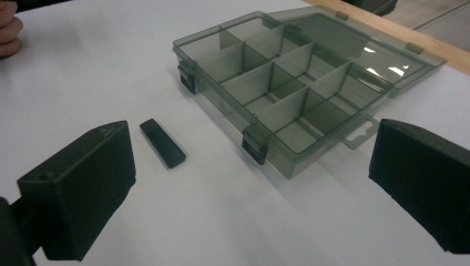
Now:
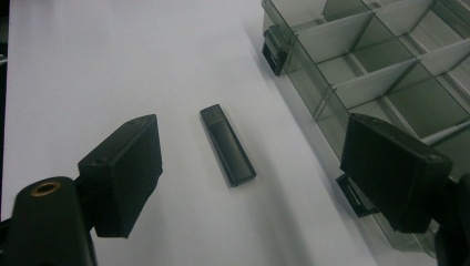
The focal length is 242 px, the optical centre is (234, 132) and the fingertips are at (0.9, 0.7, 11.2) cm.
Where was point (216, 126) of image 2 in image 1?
[153, 132]
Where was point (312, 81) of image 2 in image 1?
[217, 93]
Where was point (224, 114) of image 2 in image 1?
[157, 124]
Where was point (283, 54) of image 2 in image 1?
[191, 77]
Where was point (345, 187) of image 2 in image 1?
[248, 148]
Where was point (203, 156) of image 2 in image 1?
[146, 155]
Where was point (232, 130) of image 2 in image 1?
[165, 132]
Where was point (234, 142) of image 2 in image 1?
[167, 140]
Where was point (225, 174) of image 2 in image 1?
[164, 162]
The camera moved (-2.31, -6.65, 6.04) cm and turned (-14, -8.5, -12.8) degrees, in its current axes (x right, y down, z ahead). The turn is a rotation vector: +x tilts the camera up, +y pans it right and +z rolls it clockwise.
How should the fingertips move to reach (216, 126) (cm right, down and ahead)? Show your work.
In image 1: (153, 132)
Lens distortion: small
Without the rotation = (153, 132) rotated by (14, 8.5, 12.8) degrees = (198, 59)
Disparity in y = 59 - 126 = -67 px
Pixels from centre = 59 - 132 = -73 px
Depth = (focal length * move down - pixels from centre * move ahead) / disparity = (242 * (-6.65) - (-73) * 6.04) / (-67) = (-1609.3 - (-440.92)) / (-67) = -1168.38 / (-67) = 17.4 cm
Right of the camera = (x - centre x) * depth / focal length = (216 - 234) * 17.4 / 242 = -1.3 cm
Down from the camera = (y - centre y) * depth / focal length = (126 - 132) * 17.4 / 242 = -0.4 cm
Offset = (right, down, depth) - fingertips = (-1.3, -0.4, 17.4) - (0.9, 0.7, 11.2) = (-2.2, -1.1, 6.2) cm
Between the fingers? no
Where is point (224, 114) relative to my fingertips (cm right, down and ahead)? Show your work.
In image 1: (157, 124)
Lens distortion: small
Without the rotation = (157, 124) rotated by (14, 8.5, 12.8) degrees = (203, 51)
Disparity in y = 51 - 114 = -63 px
Pixels from centre = 51 - 132 = -81 px
Depth = (focal length * move down - pixels from centre * move ahead) / disparity = (242 * (-6.65) - (-81) * 6.04) / (-63) = (-1609.3 - (-489.24)) / (-63) = -1120.06 / (-63) = 17.8 cm
Right of the camera = (x - centre x) * depth / focal length = (224 - 234) * 17.8 / 242 = -0.7 cm
Down from the camera = (y - centre y) * depth / focal length = (114 - 132) * 17.8 / 242 = -1.3 cm
Offset = (right, down, depth) - fingertips = (-0.7, -1.3, 17.8) - (0.9, 0.7, 11.2) = (-1.6, -2.0, 6.6) cm
Between the fingers? no
